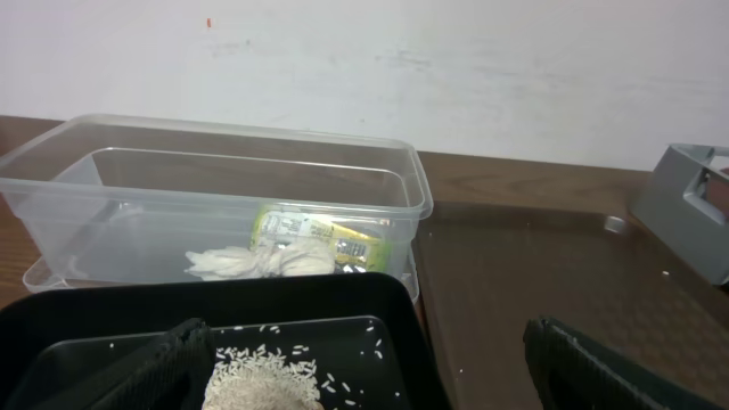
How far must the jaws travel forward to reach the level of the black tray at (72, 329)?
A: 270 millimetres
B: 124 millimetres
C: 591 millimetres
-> B
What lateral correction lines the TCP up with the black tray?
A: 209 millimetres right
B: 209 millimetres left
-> B
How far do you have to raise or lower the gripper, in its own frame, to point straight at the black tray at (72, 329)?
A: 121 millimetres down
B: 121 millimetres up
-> A
